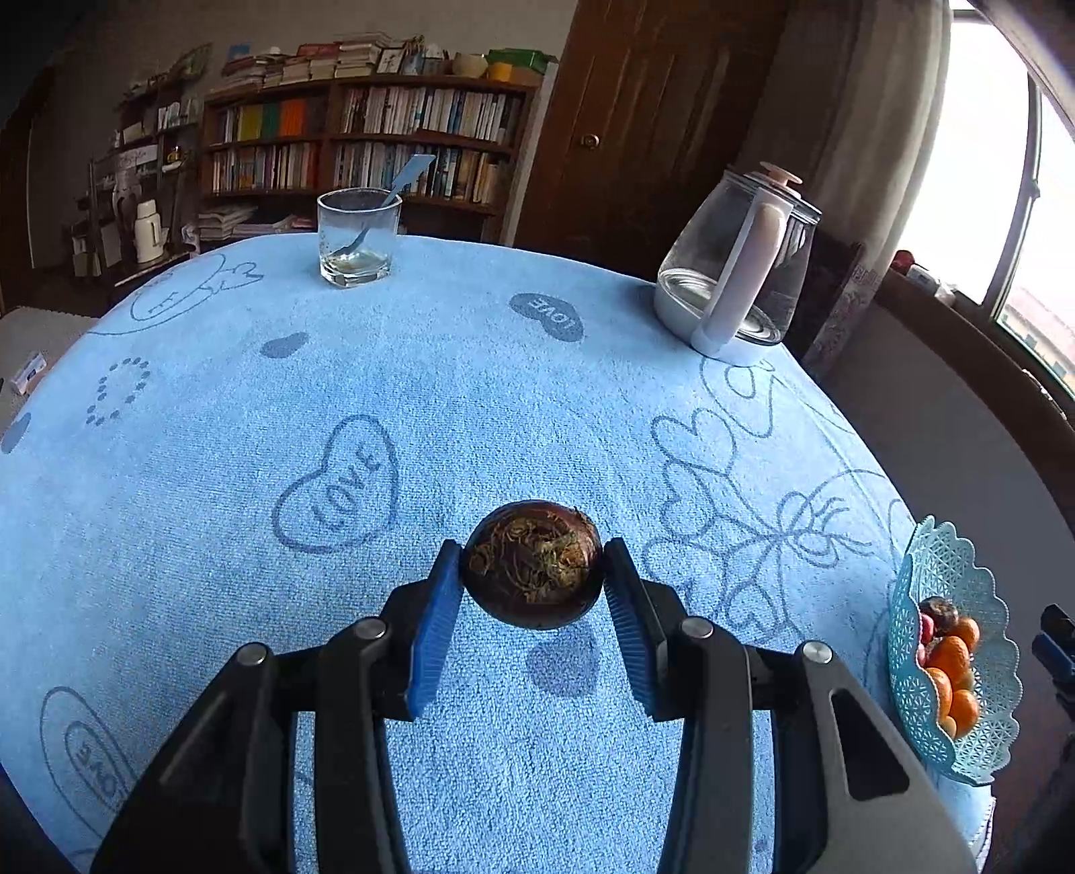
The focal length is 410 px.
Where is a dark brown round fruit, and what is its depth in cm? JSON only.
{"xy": [535, 572], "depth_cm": 10.6}
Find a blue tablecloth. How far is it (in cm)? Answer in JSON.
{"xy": [471, 404], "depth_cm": 23.7}
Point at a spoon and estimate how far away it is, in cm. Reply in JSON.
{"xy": [410, 174], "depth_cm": 25.1}
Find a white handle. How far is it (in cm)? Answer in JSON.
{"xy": [740, 276], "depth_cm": 27.8}
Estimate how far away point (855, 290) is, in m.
0.77
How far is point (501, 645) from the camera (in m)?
0.15
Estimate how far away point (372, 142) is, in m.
1.28
